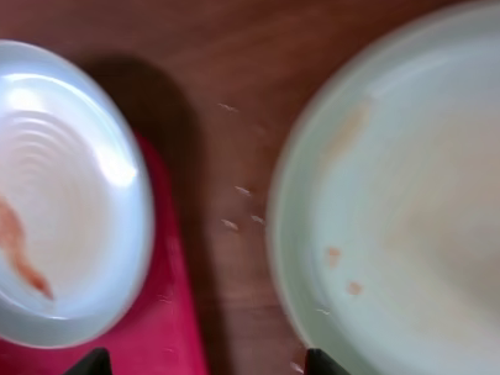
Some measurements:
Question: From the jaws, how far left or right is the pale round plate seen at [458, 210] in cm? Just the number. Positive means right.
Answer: 11.8

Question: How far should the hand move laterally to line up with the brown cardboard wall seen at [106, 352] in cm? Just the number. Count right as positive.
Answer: Brown cardboard wall not found

